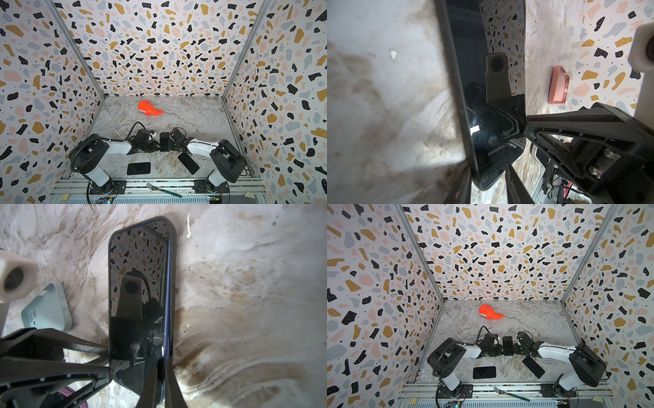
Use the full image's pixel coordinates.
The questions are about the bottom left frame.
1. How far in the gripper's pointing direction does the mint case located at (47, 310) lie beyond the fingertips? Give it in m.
About 0.120 m along the axis.
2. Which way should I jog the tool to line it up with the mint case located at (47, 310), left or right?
left
